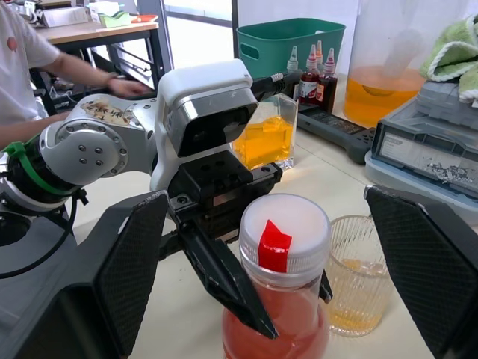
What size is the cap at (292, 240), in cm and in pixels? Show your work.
Physical span ≈ 3.9 cm
Edge pixels: (240, 235), (329, 245)
Apparent span = √((329 - 240)² + (245 - 235)²) = 90 px
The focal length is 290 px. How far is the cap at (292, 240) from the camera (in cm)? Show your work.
Depth = focal length · physical span / apparent span = 290 · 3.9 / 90 = 12.6 cm
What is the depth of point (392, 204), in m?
0.086
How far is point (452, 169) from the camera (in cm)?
37.7
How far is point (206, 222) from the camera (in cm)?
18.1
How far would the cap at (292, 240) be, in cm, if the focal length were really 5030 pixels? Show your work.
Depth = focal length · physical span / apparent span = 5030 · 3.9 / 90 = 218.0 cm
